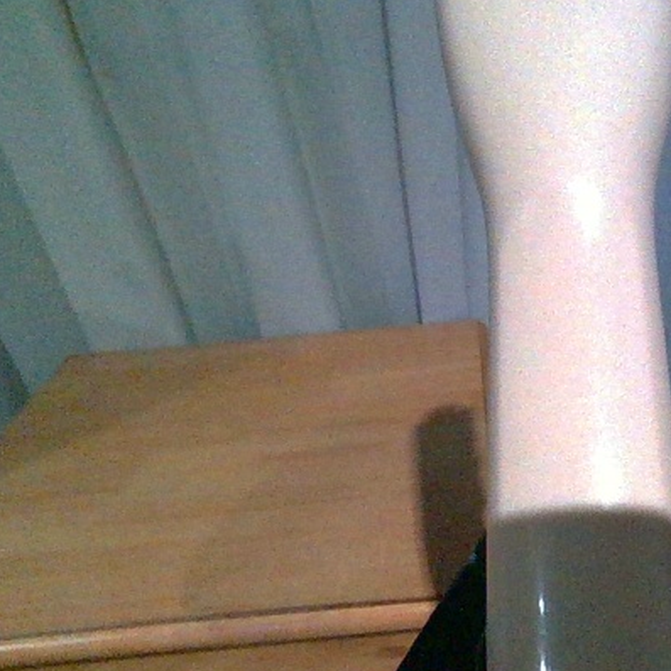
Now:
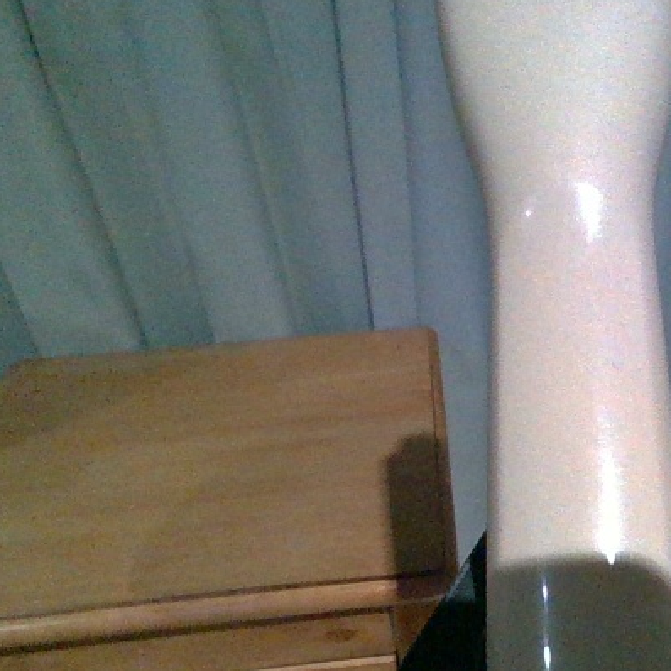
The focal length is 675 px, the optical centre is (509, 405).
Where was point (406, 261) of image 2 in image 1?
[456, 251]
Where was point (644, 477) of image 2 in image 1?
moved
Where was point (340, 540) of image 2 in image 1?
[392, 554]
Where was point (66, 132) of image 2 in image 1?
[111, 125]
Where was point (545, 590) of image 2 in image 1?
moved
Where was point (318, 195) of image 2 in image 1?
[365, 184]
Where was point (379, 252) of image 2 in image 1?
[428, 243]
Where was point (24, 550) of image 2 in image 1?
[78, 558]
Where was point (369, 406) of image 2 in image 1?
[419, 407]
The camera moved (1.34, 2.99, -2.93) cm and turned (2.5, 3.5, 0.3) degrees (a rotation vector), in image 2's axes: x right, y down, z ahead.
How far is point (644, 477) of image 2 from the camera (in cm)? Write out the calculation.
In image 1: it moved, so can't triangulate
Depth by eye: about 7.7 cm
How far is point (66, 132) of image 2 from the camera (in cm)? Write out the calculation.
In image 1: (111, 125)
Lens distortion: small
Corrected for the turn = (111, 125) rotated by (-2.5, -3.5, -0.3) degrees = (59, 151)
Disparity in y = 151 - 132 = 19 px
Pixels from centre = 151 - 405 = -254 px
Depth = (focal length * move down - pixels from centre * move ahead) / disparity = (675 * 2.99 - (-254) * (-2.93)) / 19 = (2018.25 - 744.22) / 19 = 1274.03 / 19 = 67.1 cm
